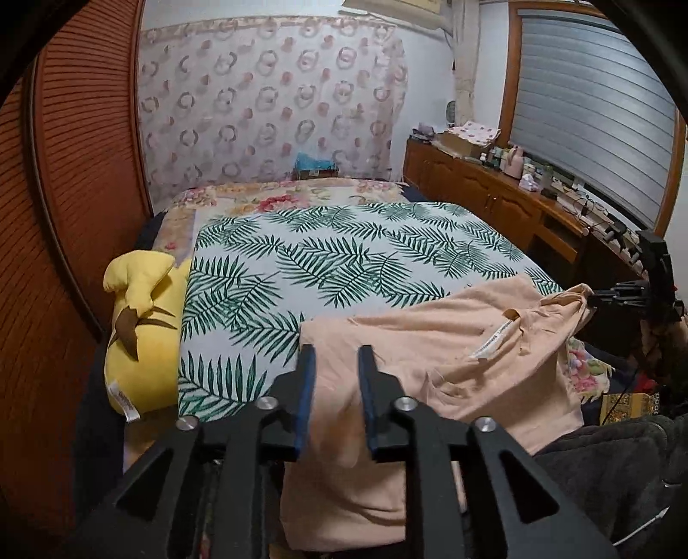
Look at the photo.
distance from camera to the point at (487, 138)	156.7 centimetres
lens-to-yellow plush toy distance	33.1 centimetres
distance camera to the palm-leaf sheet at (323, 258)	41.1 centimetres
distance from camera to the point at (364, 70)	161.2 centimetres
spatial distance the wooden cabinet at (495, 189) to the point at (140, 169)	198.6 centimetres
